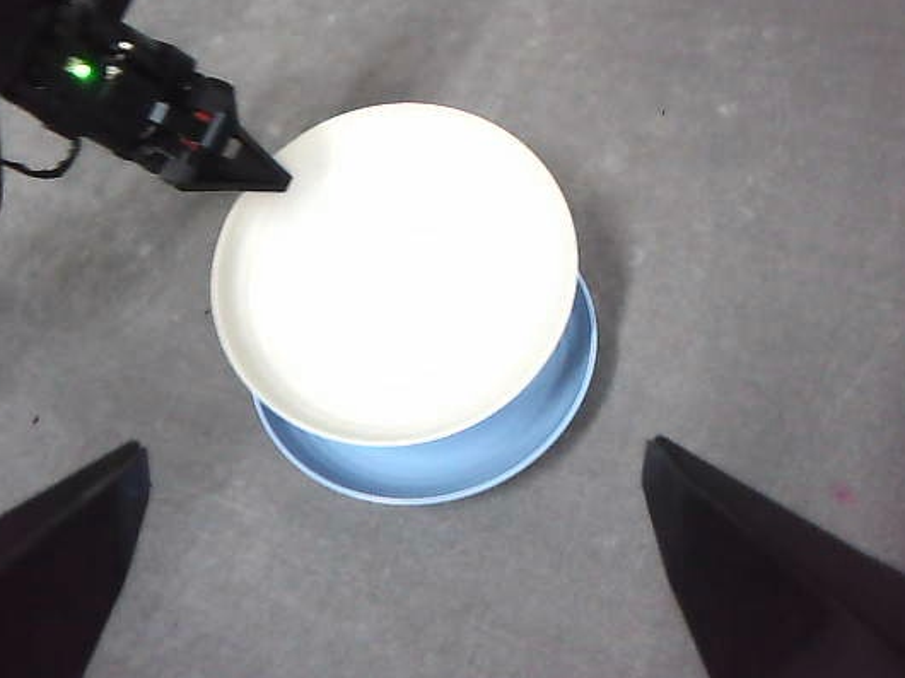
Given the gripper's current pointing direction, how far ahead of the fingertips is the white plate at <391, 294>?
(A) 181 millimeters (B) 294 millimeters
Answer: B
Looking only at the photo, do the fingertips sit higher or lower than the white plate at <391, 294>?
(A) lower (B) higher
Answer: A
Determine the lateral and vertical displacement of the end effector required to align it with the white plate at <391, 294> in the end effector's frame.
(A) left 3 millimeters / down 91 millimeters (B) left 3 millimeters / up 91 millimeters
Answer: A
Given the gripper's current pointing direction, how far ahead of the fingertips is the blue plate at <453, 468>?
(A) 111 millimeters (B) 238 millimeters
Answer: B
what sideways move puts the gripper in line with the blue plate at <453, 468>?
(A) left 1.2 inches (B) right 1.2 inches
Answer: B
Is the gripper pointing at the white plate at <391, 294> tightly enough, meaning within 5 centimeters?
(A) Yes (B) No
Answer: B
